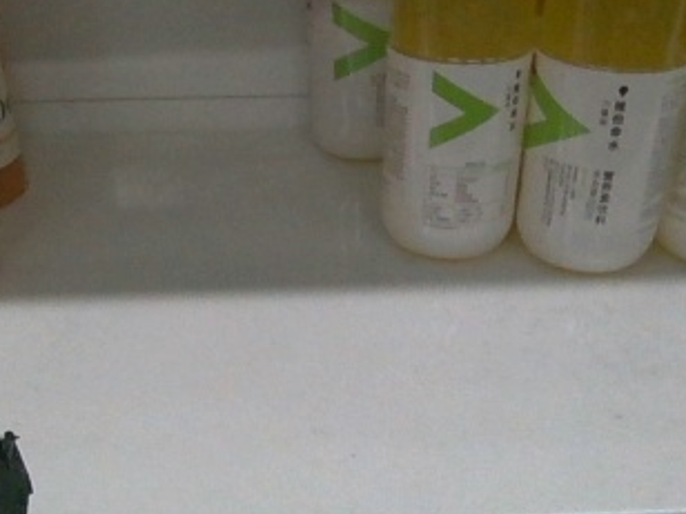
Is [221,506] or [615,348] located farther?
[615,348]

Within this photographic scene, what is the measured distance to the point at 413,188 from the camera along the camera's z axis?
1.380 feet

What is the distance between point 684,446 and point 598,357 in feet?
0.192

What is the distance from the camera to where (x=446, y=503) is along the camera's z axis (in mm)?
299

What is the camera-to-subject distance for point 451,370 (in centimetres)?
36.7

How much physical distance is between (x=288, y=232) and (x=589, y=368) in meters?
0.173

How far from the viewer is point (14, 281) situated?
42.2 centimetres

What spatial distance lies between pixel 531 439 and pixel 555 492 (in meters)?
0.027

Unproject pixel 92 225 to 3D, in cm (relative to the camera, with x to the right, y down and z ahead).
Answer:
(-13.3, -1.6, 47.1)

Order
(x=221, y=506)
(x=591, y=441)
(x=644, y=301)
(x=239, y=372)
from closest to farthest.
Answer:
(x=221, y=506)
(x=591, y=441)
(x=239, y=372)
(x=644, y=301)

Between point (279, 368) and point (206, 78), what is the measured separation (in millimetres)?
257

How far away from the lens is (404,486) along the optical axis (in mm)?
306

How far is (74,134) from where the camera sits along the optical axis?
0.570 metres

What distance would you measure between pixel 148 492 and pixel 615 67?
0.828ft

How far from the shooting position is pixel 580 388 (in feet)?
1.172

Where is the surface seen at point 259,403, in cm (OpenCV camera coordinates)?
(-3.3, 5.8, 34.5)

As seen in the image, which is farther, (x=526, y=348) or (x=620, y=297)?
(x=620, y=297)

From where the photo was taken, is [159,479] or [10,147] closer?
[159,479]

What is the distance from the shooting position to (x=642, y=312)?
40.4 cm

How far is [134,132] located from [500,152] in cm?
26.5

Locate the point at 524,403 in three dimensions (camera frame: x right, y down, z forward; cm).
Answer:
(7.0, 5.7, 34.8)

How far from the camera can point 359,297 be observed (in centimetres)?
41.5

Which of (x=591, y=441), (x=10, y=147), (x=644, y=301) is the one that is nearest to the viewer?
(x=591, y=441)
